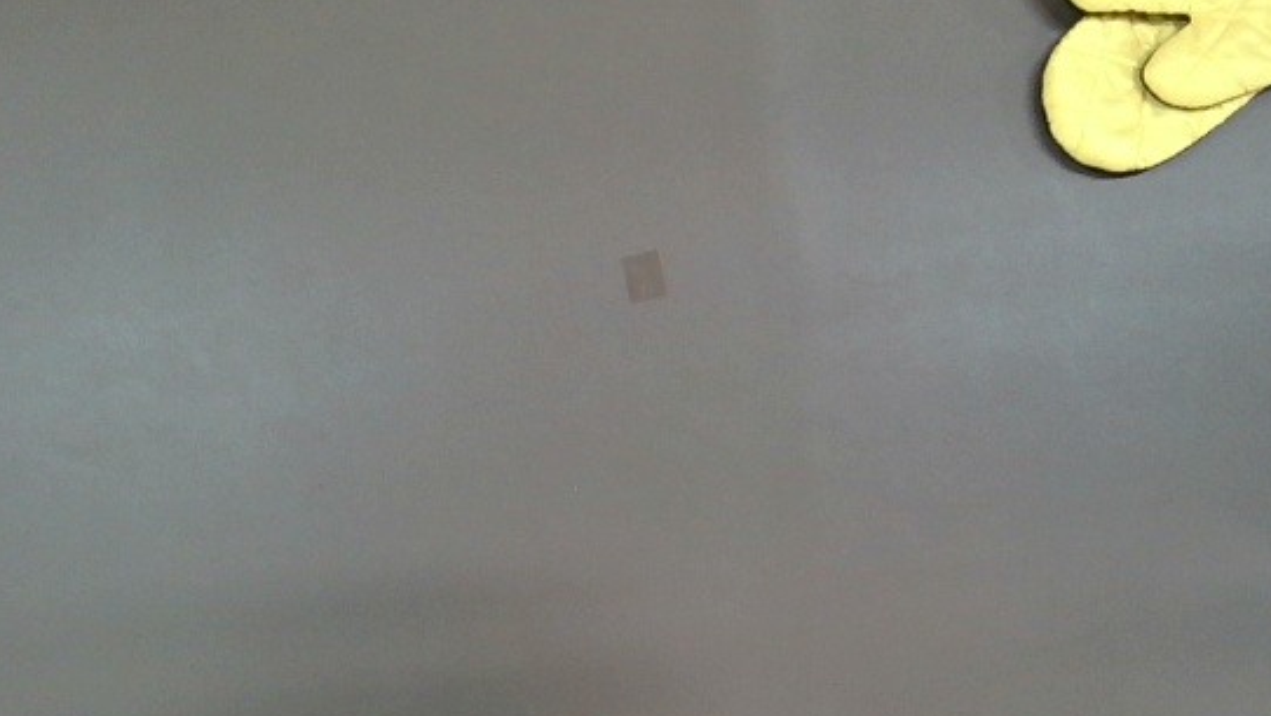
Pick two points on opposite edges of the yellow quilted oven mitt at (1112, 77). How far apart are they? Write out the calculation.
True size ~ 9.9 cm
Opposite edges: (1070, 32), (1181, 150)
Apparent size = sqrt((1181 - 1070)**2 + (150 - 32)**2) = 162 px
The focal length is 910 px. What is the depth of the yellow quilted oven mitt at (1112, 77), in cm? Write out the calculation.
Depth = focal length * true size / apparent size = 910 * 9.9 / 162 = 55.6 cm
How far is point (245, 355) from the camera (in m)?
0.593
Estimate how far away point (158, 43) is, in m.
0.584
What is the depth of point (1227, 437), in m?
0.577
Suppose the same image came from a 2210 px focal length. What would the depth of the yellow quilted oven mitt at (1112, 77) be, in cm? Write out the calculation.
Depth = focal length * true size / apparent size = 2210 * 9.9 / 162 = 135.1 cm
